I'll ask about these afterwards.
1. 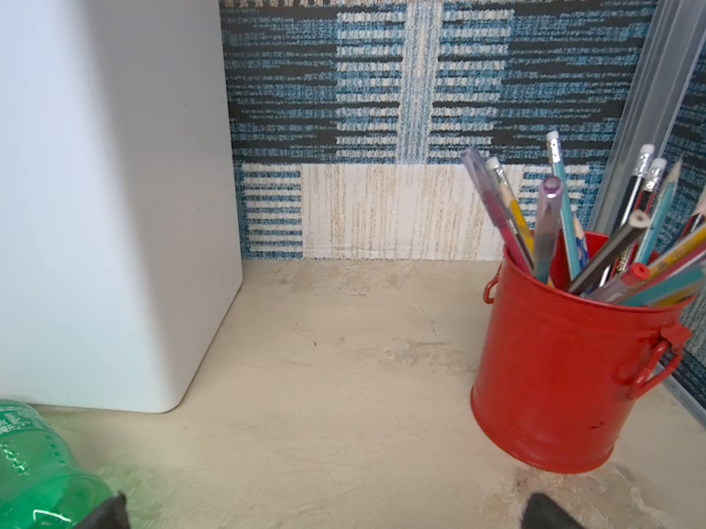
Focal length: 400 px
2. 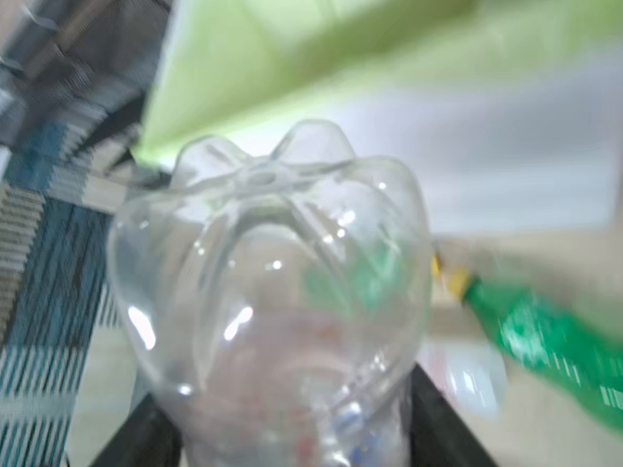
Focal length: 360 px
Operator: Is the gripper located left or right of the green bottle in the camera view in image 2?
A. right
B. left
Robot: B. left
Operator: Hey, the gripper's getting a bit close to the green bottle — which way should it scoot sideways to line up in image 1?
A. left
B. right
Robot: A. left
